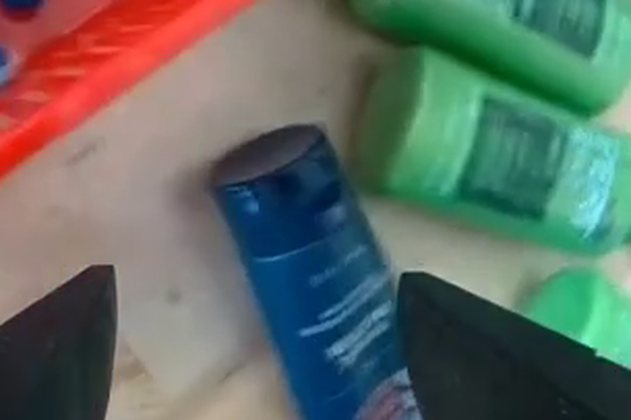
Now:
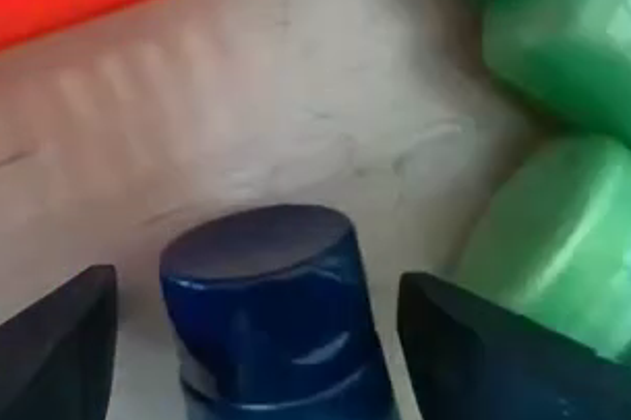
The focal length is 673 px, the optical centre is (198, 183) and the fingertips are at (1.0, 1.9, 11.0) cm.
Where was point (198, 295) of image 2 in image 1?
[240, 184]
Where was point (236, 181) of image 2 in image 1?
[222, 123]
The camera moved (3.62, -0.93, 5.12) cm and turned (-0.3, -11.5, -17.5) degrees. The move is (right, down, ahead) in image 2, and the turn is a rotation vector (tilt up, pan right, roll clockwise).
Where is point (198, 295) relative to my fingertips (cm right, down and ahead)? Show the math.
In image 1: (240, 184)
Lens distortion: small
With the camera's turn undone = (240, 184) rotated by (0.3, 11.5, 17.5) degrees = (375, 214)
Disparity in x = 375 - 198 = 177 px
Pixels from centre = 375 - 198 = 177 px
Depth = (focal length * move right - pixels from centre * move ahead) / disparity = (673 * 3.62 - 177 * 5.12) / 177 = (2436.26 - 906.24) / 177 = 1530.02 / 177 = 8.6 cm
Right of the camera = (x - centre x) * depth / focal length = (198 - 198) * 8.6 / 673 = 0.0 cm
Down from the camera = (y - centre y) * depth / focal length = (295 - 183) * 8.6 / 673 = 1.4 cm
Offset = (right, down, depth) - fingertips = (0.0, 1.4, 8.6) - (1.0, 1.9, 11.0) = (-1.0, -0.5, -2.4) cm
Between the fingers? maybe
